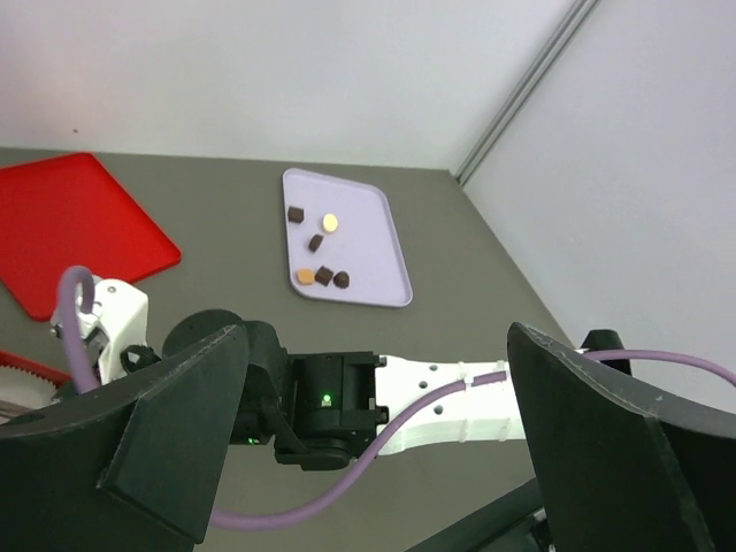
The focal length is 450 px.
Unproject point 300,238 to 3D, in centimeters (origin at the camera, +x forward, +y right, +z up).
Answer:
(78.3, -12.7, 6.7)

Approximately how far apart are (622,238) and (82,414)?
96.2cm

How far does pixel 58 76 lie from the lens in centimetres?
61.0

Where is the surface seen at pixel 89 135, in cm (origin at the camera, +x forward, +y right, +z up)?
(69.3, -44.4, 22.1)

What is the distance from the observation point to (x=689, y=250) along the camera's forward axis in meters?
0.775

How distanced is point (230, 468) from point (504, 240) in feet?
2.715

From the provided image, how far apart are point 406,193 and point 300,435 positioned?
0.760 m

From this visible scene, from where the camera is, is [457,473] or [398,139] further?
[398,139]

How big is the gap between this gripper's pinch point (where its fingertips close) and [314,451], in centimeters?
20.9

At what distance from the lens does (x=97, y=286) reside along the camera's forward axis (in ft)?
1.051

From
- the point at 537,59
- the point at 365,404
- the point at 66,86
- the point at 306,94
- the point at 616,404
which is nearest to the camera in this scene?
the point at 616,404

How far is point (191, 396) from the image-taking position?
0.106m

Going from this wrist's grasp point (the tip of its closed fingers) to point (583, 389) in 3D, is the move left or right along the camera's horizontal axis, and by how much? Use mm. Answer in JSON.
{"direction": "right", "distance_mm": 43}

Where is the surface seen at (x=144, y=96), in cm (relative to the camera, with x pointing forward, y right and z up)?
(68.1, -35.2, 27.7)

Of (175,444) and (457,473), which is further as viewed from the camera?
(457,473)

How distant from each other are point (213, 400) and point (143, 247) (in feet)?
1.974

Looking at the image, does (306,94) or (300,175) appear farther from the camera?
(300,175)

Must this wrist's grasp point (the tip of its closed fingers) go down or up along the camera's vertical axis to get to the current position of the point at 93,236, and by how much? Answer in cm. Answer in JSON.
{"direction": "up", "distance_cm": 7.6}

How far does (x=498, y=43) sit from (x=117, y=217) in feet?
2.529

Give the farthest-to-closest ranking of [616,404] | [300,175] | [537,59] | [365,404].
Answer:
[537,59], [300,175], [365,404], [616,404]

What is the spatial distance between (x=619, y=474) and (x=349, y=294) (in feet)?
2.212

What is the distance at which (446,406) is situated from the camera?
1.100ft

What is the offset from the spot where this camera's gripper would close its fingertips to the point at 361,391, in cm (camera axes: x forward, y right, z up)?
(19.5, -1.0, -6.9)

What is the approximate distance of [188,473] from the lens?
10.4 centimetres

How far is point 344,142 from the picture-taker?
0.935 m

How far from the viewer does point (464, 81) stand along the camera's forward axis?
0.938 metres

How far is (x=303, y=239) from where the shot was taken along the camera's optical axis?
78.3 centimetres
